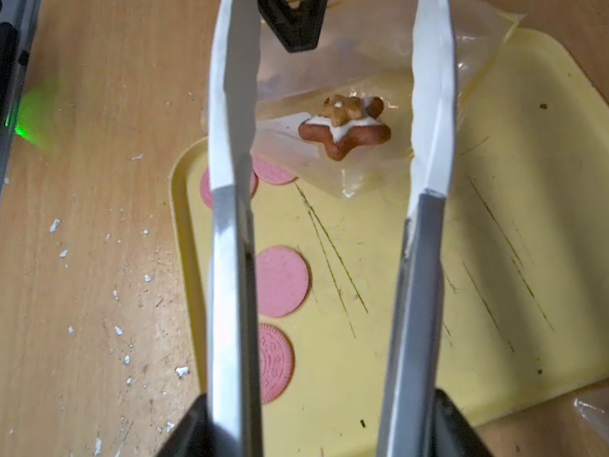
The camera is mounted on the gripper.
1. how far the brown star-shaped iced cookie from gripper fingers
Measure in centimeters.
roughly 20.1 centimeters
2. how far the scratched yellow tray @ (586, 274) from gripper fingers
Measure in centimeters.
roughly 22.3 centimeters
